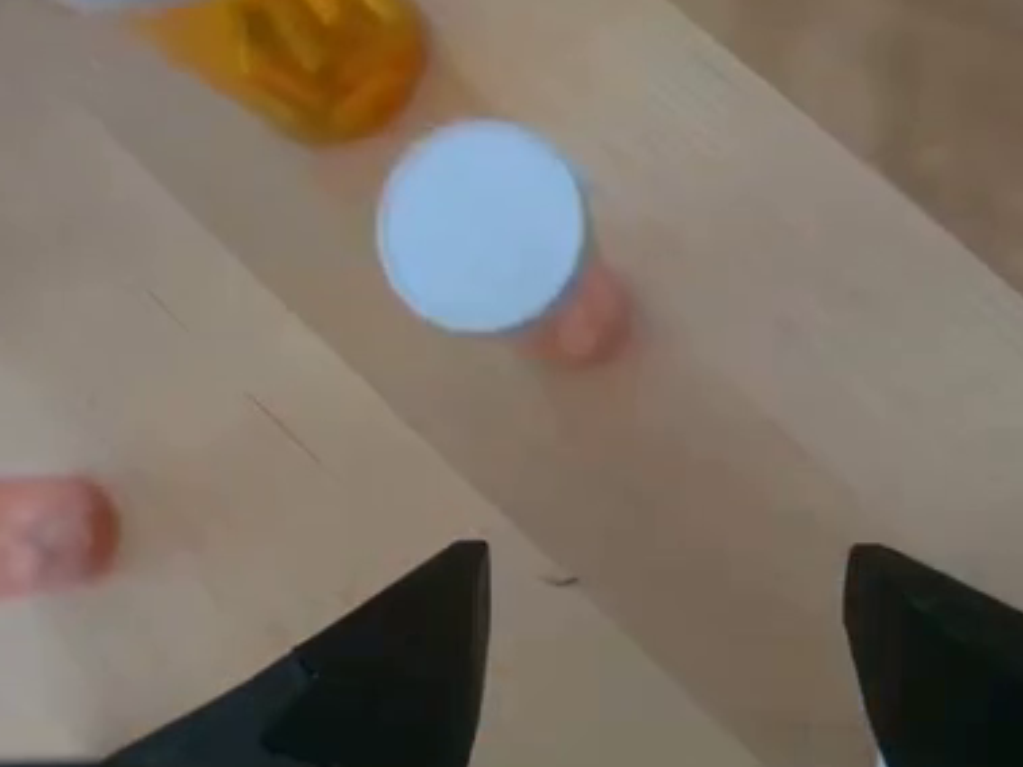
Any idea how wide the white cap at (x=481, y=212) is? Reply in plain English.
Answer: The width across the white cap at (x=481, y=212) works out to 2.6 cm.
